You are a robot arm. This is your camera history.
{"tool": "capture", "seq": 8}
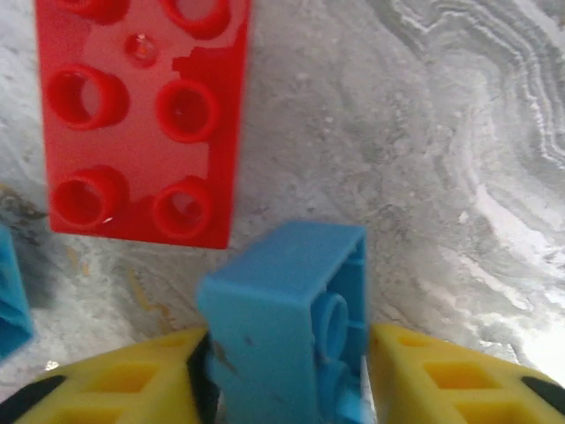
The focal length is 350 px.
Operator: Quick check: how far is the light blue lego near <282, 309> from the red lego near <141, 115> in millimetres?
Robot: 38 mm.
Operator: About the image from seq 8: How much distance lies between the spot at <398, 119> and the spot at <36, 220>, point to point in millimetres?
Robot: 85 mm.
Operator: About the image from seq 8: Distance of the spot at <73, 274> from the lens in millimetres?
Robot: 83 mm.
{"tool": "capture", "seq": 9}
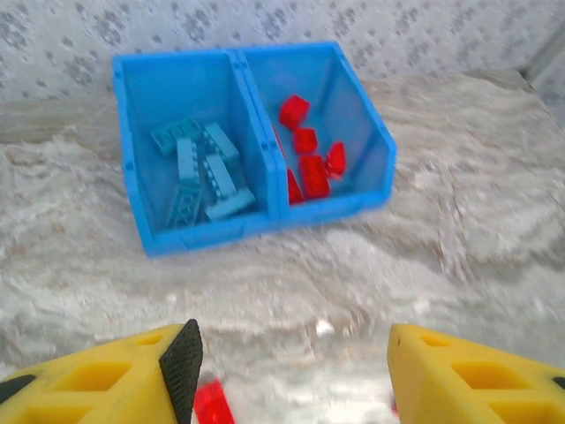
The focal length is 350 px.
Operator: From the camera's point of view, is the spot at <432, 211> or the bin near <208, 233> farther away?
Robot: The spot at <432, 211>.
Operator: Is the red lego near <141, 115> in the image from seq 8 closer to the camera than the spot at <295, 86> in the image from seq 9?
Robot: Yes.
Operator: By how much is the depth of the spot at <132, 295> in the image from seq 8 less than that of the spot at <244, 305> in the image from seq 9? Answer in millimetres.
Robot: 320 mm.
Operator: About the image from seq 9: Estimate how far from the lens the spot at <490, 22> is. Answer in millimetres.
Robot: 633 mm.
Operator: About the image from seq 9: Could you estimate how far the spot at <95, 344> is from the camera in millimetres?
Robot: 362 mm.
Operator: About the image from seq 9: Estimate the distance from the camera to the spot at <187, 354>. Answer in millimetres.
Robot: 84 mm.
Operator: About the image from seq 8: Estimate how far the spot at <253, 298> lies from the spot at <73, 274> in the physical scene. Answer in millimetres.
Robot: 54 mm.
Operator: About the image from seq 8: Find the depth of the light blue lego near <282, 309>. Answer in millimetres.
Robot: 53 mm.
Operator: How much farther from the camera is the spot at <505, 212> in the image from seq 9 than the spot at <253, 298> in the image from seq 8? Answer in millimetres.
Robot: 481 mm.
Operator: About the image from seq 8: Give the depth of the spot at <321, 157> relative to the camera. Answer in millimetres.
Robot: 78 mm.
